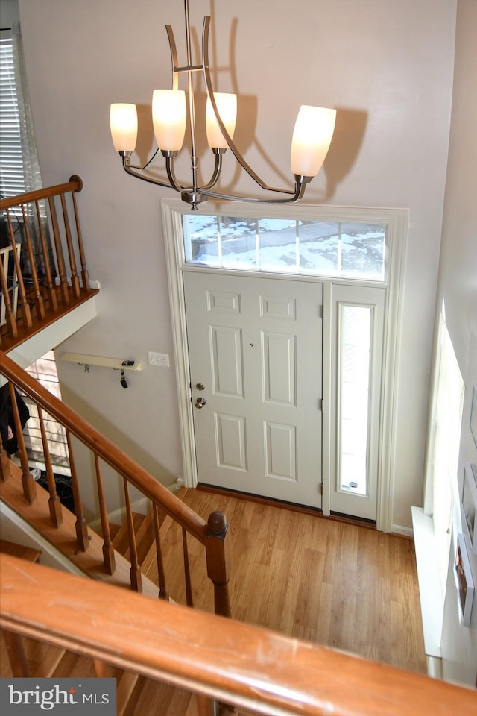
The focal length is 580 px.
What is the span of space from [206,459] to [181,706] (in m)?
2.61

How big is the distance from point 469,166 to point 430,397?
1676 mm

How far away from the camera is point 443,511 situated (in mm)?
3264

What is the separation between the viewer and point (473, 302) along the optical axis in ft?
7.00

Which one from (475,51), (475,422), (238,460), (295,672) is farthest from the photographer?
(238,460)

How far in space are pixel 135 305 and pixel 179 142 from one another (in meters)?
2.22

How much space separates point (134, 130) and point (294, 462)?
268cm

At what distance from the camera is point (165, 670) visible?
64 cm

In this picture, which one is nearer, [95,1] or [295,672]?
[295,672]

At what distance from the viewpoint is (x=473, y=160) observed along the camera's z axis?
2342 mm

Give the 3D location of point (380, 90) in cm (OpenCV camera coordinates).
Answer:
(79, -149, 324)

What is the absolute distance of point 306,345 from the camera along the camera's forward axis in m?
4.01

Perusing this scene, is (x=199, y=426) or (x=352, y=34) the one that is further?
(x=199, y=426)

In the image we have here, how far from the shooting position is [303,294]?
3895 mm

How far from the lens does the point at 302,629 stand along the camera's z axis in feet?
11.6

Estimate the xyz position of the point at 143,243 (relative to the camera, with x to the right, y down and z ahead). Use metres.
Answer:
(-0.68, -0.82, 4.15)

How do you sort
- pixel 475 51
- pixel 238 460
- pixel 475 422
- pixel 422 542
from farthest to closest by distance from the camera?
1. pixel 238 460
2. pixel 422 542
3. pixel 475 51
4. pixel 475 422

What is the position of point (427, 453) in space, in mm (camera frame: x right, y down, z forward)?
(1243, 625, 3828)

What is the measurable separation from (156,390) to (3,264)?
151 centimetres

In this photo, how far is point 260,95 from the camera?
11.5ft

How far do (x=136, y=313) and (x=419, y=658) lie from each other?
2.93m

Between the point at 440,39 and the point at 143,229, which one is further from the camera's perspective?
the point at 143,229

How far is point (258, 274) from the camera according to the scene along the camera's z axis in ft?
13.0
